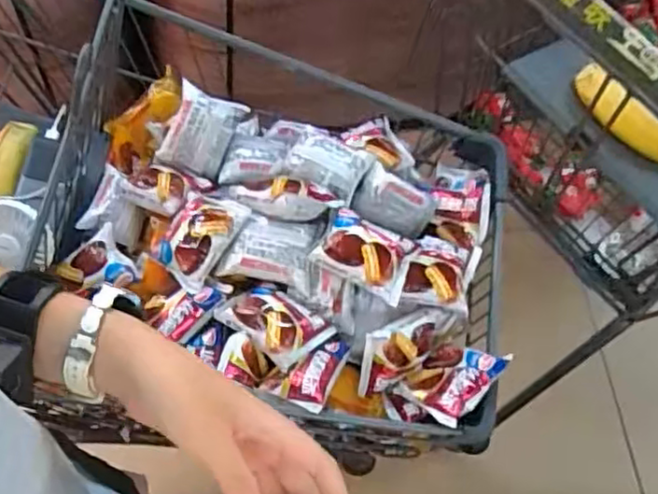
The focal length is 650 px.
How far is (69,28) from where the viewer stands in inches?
30.60

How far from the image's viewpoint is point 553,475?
134.6 cm

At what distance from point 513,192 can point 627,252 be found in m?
0.188

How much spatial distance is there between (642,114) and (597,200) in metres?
0.295

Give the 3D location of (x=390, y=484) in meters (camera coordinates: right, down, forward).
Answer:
(0.123, 0.486, 1.314)

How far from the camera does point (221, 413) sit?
32.8 centimetres

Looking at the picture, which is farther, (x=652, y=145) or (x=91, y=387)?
(x=652, y=145)

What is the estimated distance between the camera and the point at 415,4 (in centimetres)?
131.3

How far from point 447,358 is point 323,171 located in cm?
23.8

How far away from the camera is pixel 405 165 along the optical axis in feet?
2.597

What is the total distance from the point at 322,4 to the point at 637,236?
705 millimetres

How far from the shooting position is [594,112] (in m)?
0.813

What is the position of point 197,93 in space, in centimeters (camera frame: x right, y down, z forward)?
(-14.7, -16.4, 72.2)

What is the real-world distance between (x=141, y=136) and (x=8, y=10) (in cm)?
20.9

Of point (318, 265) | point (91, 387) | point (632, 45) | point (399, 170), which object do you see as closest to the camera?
point (91, 387)

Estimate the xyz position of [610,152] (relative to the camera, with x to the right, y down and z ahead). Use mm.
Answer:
(319, -103, 845)

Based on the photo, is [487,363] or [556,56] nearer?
[487,363]

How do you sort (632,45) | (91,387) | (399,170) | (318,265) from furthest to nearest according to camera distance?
(399,170), (318,265), (632,45), (91,387)

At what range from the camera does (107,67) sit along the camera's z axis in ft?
2.664

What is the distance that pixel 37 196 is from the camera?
680 mm

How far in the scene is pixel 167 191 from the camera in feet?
2.260

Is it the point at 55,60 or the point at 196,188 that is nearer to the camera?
the point at 196,188

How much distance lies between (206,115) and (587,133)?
44.4 centimetres
